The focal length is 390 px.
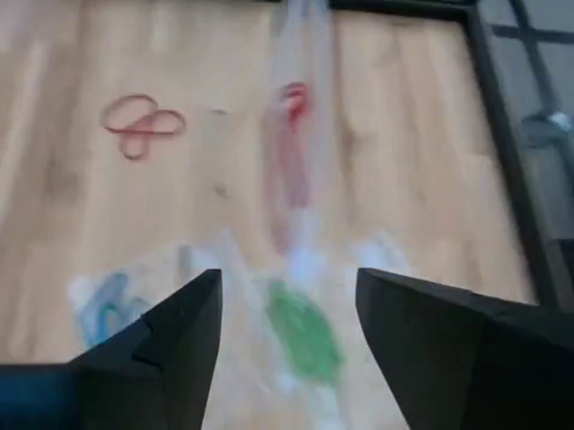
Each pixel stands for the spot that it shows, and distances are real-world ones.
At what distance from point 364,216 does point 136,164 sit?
0.787 ft

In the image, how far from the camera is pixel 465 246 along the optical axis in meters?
0.425

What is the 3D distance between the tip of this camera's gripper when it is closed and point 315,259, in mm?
277

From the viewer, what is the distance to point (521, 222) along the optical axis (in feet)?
1.445

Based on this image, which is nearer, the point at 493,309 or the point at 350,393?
the point at 493,309

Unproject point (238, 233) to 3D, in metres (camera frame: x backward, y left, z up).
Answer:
(-0.378, 0.048, -0.018)

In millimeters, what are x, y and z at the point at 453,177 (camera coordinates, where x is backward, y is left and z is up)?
(-455, -187, 42)

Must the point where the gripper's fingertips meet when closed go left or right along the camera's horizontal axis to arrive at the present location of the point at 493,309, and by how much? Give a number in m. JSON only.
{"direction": "right", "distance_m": 0.035}

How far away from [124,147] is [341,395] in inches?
12.41

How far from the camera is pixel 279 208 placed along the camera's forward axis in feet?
1.300

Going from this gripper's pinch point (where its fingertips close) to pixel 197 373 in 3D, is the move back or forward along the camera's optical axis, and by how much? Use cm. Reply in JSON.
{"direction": "back", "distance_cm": 3.5}

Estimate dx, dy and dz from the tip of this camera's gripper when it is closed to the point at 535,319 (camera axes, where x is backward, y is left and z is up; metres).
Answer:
(0.046, -0.038, 0.003)

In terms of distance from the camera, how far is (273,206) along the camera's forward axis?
39.6cm

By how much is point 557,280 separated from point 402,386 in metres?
0.410

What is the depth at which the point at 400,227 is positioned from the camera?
1.368 ft

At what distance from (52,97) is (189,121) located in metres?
0.148

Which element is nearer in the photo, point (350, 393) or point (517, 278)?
point (350, 393)

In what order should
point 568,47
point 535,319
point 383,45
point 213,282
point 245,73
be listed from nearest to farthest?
point 535,319 < point 213,282 < point 245,73 < point 383,45 < point 568,47

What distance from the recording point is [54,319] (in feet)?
1.034

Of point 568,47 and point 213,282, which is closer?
point 213,282

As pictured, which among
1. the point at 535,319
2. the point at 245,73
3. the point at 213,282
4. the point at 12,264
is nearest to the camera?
the point at 535,319

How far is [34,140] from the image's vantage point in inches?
14.53

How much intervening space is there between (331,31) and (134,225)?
13.67 inches

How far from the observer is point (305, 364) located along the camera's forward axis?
0.345m

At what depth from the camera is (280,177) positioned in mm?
409

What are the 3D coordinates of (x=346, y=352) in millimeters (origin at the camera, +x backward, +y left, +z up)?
(-356, -53, -125)

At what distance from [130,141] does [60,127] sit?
7.4 centimetres
